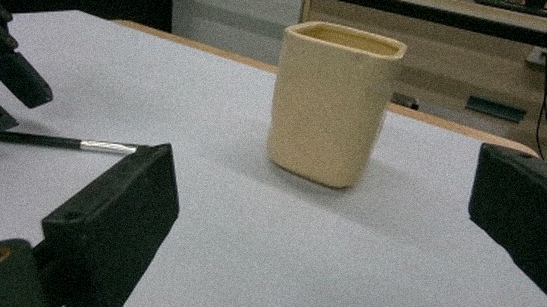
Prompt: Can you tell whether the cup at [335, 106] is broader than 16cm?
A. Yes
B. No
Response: B

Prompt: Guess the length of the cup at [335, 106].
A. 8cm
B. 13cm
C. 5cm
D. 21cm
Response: B

